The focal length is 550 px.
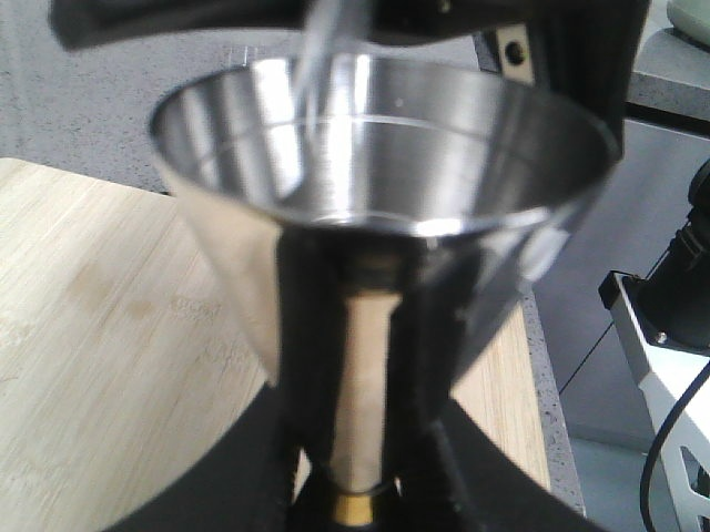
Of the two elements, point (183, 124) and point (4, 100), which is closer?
point (183, 124)

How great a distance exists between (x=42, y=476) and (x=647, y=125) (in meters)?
0.809

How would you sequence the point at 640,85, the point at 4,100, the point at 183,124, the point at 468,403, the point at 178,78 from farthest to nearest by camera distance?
1. the point at 640,85
2. the point at 178,78
3. the point at 4,100
4. the point at 468,403
5. the point at 183,124

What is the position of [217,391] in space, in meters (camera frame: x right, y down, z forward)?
(-0.052, 0.055, 0.206)

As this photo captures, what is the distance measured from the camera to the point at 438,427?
79mm

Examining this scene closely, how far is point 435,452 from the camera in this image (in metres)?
0.077

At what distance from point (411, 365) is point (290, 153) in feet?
0.202

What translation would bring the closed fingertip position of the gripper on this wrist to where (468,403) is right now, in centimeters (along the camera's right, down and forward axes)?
(4.6, 3.2, 10.7)

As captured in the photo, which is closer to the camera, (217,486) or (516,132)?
(217,486)

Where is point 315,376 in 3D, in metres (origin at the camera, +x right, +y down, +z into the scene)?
(-0.005, 0.016, 0.066)

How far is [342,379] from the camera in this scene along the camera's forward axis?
6.5cm

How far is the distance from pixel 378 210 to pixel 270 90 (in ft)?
0.115

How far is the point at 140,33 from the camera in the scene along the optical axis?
0.294 feet

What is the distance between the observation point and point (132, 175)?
1.068ft

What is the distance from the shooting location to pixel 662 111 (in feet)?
2.444

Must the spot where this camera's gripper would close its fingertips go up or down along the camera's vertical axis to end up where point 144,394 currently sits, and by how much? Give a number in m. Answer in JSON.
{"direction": "down", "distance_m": 0.021}

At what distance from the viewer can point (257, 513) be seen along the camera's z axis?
59 mm

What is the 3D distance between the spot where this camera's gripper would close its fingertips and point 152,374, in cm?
11.8

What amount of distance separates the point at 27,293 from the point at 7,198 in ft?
0.213

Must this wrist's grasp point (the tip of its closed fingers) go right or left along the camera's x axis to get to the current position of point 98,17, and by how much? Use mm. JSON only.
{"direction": "left", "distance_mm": 35}

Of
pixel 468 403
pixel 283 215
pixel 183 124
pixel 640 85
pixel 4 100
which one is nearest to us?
pixel 283 215

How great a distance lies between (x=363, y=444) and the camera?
71mm

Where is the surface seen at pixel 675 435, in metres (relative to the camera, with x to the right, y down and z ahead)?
(0.221, 0.133, 0.383)

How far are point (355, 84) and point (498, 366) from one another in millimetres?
169

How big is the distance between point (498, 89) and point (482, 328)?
57 mm

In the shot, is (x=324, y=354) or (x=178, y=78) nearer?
(x=324, y=354)

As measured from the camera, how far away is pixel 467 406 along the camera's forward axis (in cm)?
22.3
